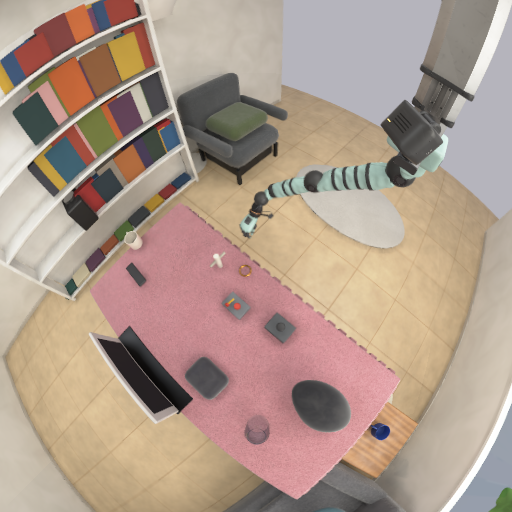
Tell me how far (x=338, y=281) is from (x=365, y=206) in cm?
95.2

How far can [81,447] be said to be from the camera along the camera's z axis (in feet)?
4.353

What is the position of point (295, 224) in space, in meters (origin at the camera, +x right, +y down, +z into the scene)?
(0.397, -0.317, 2.306)

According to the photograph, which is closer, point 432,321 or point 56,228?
point 56,228

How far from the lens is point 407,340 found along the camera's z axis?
175.8 centimetres

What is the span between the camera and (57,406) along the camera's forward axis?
149.6 cm

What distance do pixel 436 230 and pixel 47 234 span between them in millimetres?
4185

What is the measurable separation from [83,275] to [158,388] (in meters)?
1.732

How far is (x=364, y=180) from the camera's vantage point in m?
0.747

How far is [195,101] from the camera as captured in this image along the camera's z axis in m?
1.958

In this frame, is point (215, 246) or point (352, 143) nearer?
point (215, 246)

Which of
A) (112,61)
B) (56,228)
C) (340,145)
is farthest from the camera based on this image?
(340,145)

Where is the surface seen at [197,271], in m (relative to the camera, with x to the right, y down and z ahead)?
(-0.335, 0.089, 1.304)

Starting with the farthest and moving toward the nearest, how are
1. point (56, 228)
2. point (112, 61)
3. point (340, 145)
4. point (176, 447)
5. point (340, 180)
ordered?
point (340, 145) → point (56, 228) → point (176, 447) → point (112, 61) → point (340, 180)

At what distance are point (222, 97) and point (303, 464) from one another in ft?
10.482

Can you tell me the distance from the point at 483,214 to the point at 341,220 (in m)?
2.664

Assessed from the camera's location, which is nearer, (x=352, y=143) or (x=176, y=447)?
(x=176, y=447)

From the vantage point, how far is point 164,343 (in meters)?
1.133

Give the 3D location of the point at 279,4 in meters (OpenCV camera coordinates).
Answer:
(0.312, -3.344, 1.775)

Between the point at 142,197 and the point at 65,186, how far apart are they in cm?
97.7

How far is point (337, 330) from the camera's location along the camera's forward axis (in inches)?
44.70

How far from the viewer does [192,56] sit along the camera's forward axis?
1762 millimetres

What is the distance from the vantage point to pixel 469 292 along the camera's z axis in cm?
188.5
